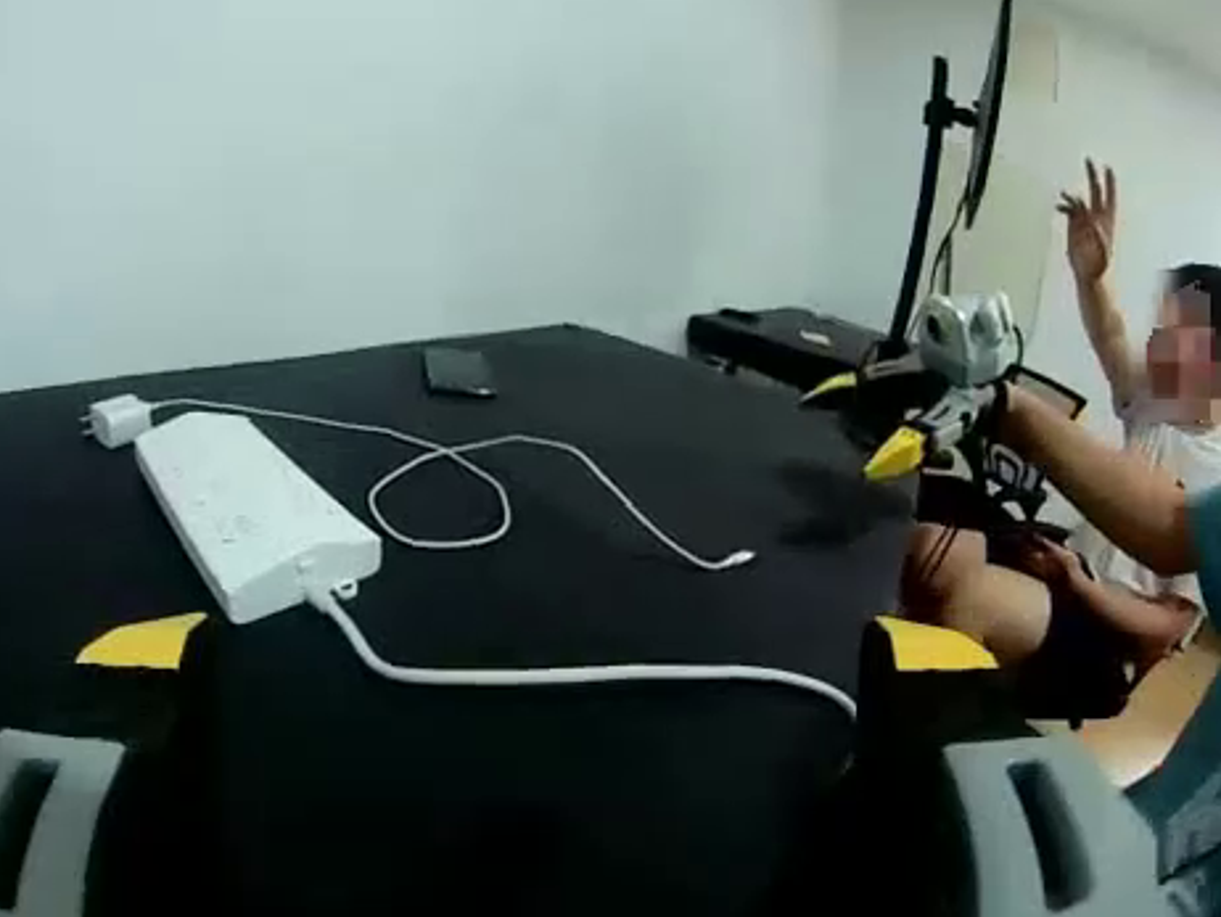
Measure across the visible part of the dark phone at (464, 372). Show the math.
True size ≈ 8.6 cm
Opposite edges: (424, 372), (490, 372)
Size in pixels = 490 − 424 = 66 px
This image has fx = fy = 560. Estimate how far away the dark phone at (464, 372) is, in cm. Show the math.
Distance = focal length × true size ÷ size in pixels = 560 × 8.6 ÷ 66 = 73.0 cm
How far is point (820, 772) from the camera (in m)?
0.199
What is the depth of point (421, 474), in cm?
45.4
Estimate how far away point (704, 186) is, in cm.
130.2
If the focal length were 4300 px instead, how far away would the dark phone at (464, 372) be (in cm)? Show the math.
Distance = focal length × true size ÷ size in pixels = 4300 × 8.6 ÷ 66 = 560.3 cm
